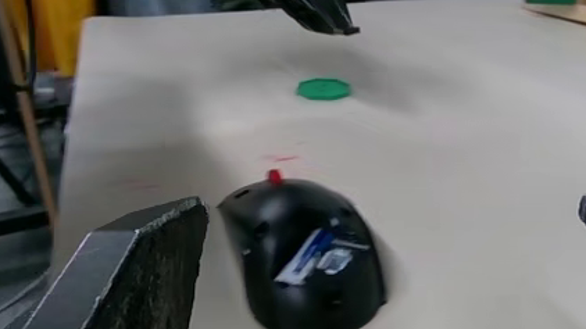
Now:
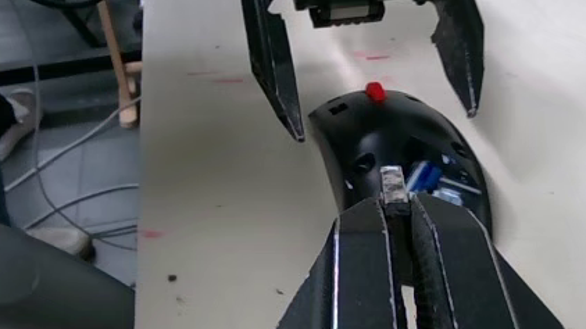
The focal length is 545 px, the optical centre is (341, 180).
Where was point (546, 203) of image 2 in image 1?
[440, 260]
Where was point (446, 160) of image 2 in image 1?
[333, 222]
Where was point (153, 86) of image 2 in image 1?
[70, 198]
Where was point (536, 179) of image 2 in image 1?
[431, 242]
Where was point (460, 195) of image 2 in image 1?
[350, 252]
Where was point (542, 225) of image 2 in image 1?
[437, 279]
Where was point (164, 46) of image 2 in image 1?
[84, 165]
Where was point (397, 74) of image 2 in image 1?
[303, 170]
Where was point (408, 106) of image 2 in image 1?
[305, 184]
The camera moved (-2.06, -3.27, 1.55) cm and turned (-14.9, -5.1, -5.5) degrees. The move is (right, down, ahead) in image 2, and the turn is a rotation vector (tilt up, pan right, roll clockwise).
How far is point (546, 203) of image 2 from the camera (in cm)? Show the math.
In image 1: (440, 260)
Lens distortion: small
With the camera's turn undone = (440, 260) rotated by (14.9, 5.1, 5.5) degrees = (489, 129)
Parallax in y = 129 - 203 = -74 px
Pixels from centre = 129 - 180 = -51 px
Depth = (focal length × move down - pixels from centre × move ahead) / parallax = (545 × (-3.27) - (-51) × 1.55) / (-74) = (-1782.15 - (-79.05)) / (-74) = -1703.1 / (-74) = 23.0 cm
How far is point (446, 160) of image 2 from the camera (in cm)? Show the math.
In image 1: (333, 222)
Lens distortion: small
With the camera's turn undone = (333, 222) rotated by (14.9, 5.1, 5.5) degrees = (385, 81)
Parallax in y = 81 - 160 = -79 px
Pixels from centre = 81 - 180 = -99 px
Depth = (focal length × move down - pixels from centre × move ahead) / parallax = (545 × (-3.27) - (-99) × 1.55) / (-79) = (-1782.15 - (-153.45)) / (-79) = -1628.7 / (-79) = 20.6 cm
